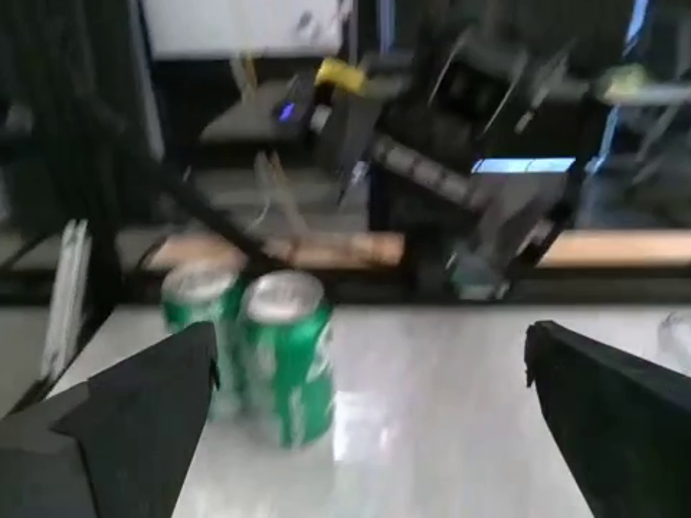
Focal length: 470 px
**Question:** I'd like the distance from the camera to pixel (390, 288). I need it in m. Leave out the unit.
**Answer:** 0.53

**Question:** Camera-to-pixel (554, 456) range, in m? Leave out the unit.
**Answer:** 0.35

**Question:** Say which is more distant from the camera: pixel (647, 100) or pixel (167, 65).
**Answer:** pixel (167, 65)

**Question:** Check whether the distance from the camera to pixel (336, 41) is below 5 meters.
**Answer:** yep

